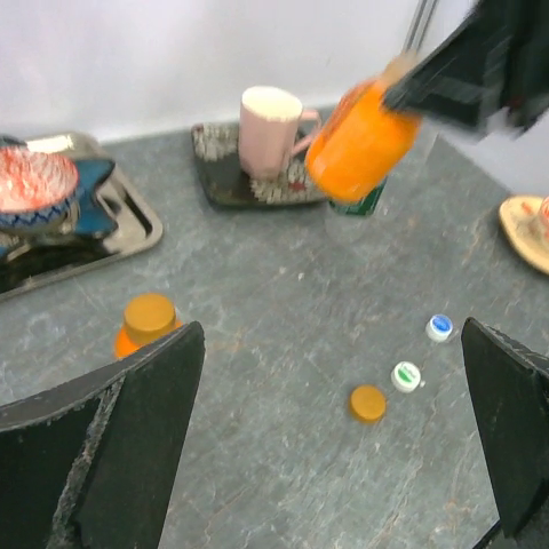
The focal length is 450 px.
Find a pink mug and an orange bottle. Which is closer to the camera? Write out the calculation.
Pink mug: pixel (271, 113), depth ≈ 63.5 cm
Orange bottle: pixel (363, 140), depth ≈ 32.7 cm
Compare the depths: 32.7 < 63.5
Closer to the camera: orange bottle
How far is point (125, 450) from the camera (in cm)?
9.3
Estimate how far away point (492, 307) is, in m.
0.635
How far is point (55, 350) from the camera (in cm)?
44.1
